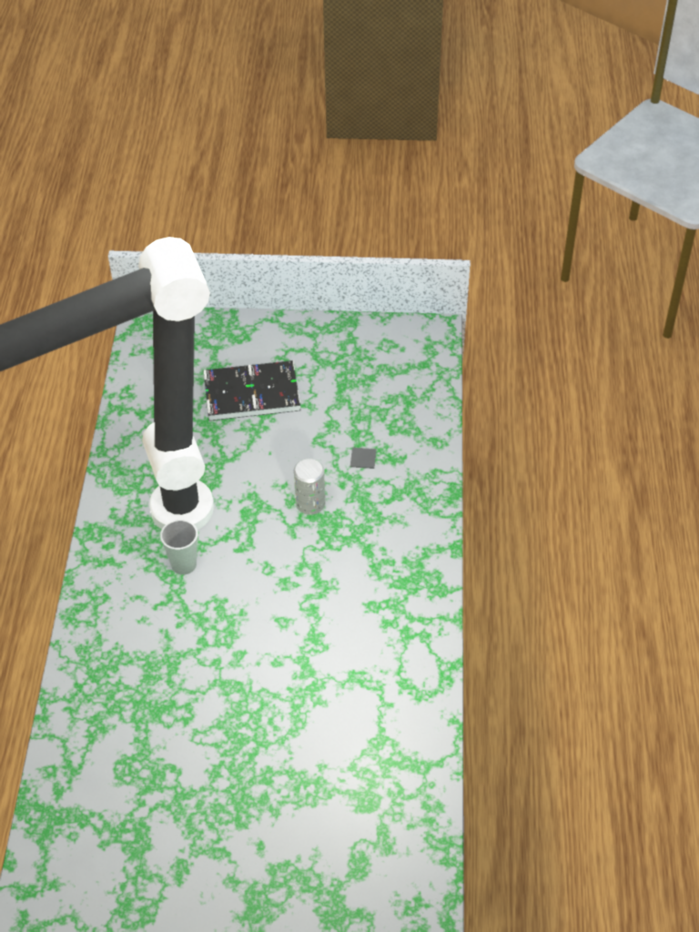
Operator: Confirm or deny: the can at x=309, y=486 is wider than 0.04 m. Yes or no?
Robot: yes
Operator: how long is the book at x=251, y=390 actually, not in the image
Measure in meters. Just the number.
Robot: 0.22
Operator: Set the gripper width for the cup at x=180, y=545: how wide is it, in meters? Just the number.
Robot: 0.07
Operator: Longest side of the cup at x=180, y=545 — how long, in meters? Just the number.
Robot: 0.12
